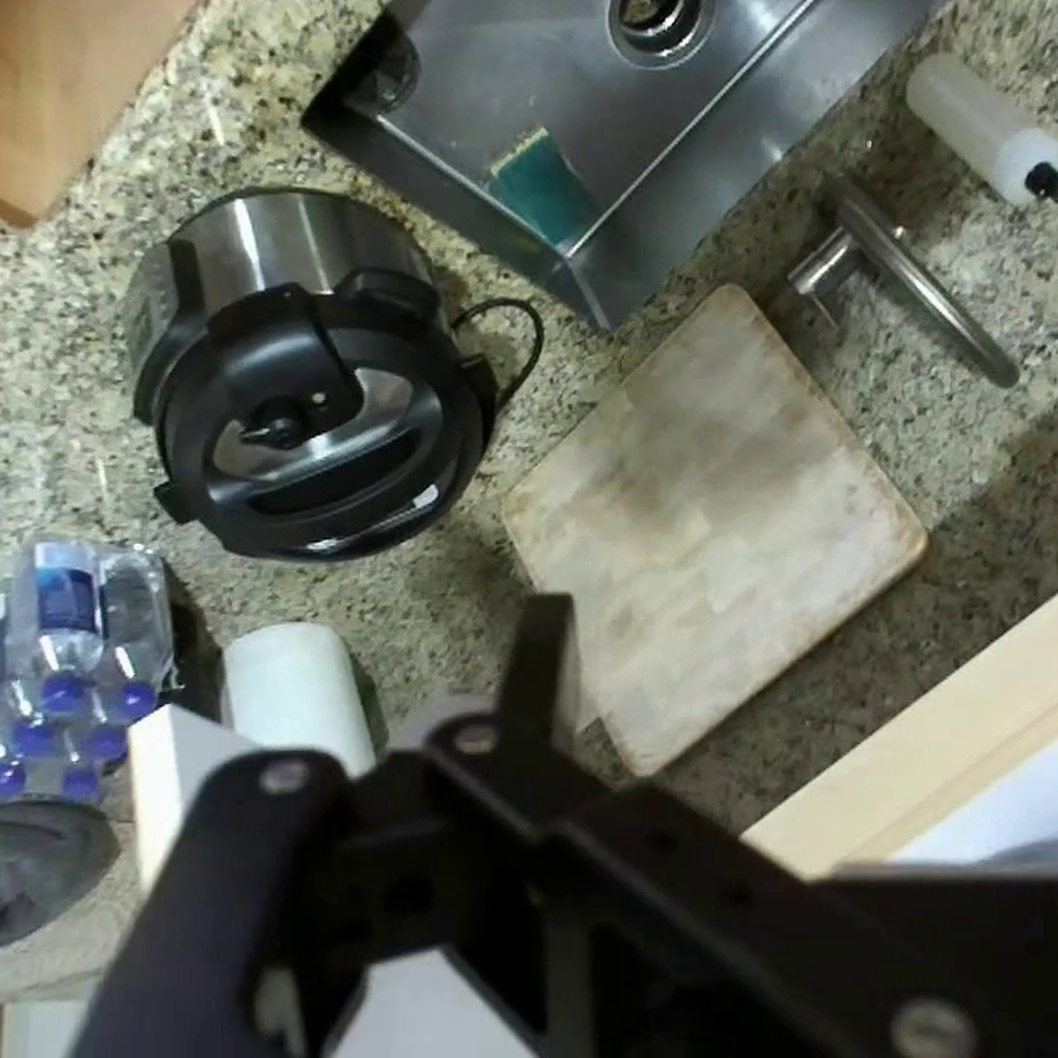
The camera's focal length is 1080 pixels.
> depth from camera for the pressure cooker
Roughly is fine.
0.70 m.
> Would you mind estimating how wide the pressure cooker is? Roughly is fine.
0.29 m.
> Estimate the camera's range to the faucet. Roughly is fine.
0.78 m.
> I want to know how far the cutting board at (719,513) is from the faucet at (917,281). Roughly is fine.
0.35 m.
